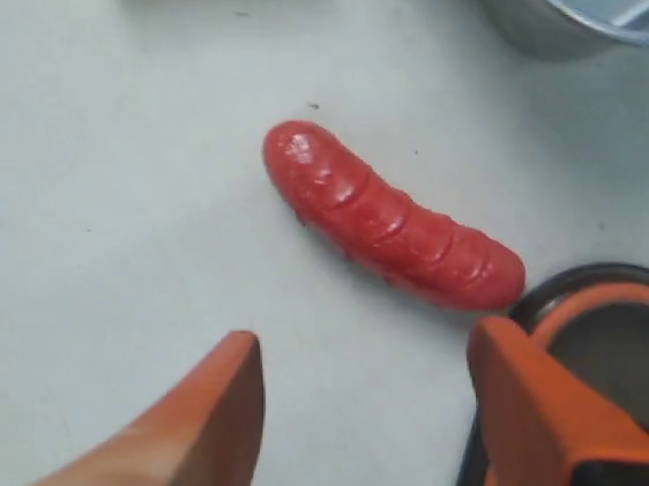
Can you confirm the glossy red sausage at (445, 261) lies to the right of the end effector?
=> yes
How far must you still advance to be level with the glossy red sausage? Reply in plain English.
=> Close to 0.060 m.
